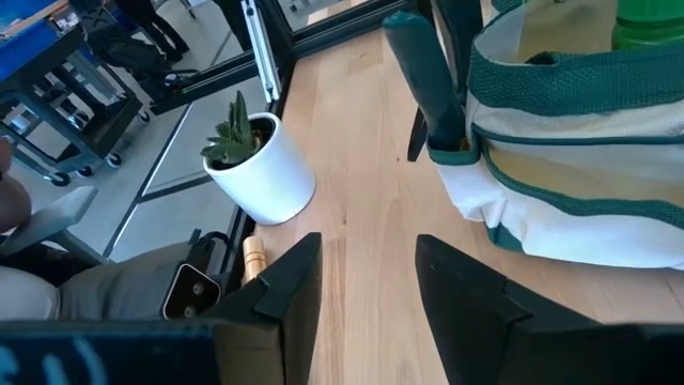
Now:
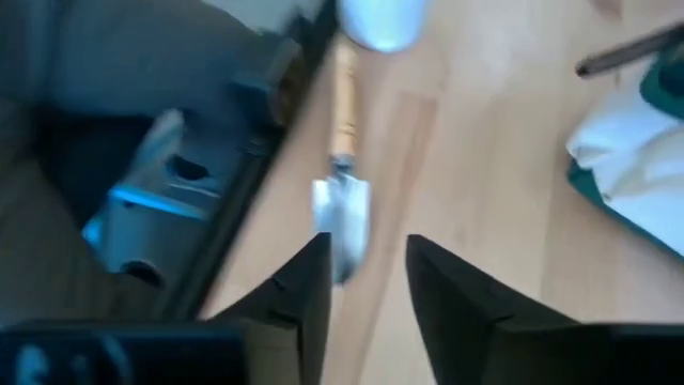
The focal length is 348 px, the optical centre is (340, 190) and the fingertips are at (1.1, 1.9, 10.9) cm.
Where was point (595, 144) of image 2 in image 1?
[481, 203]
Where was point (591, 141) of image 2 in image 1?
[475, 203]
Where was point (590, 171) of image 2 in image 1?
[500, 226]
